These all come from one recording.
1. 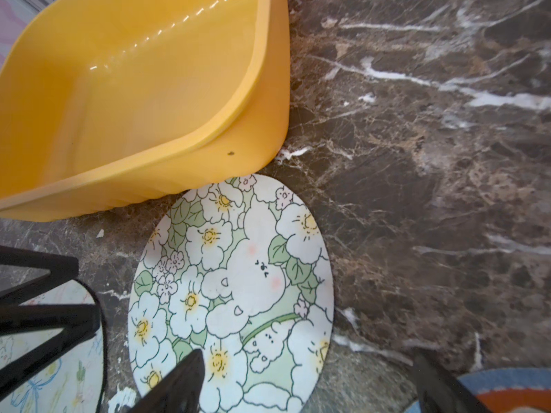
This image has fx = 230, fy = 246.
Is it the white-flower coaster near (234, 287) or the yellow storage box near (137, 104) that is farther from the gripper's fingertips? yellow storage box
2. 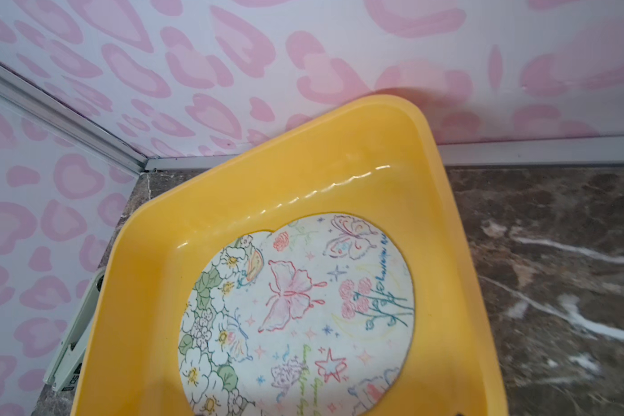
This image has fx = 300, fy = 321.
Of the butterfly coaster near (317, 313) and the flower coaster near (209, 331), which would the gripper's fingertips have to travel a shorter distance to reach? butterfly coaster
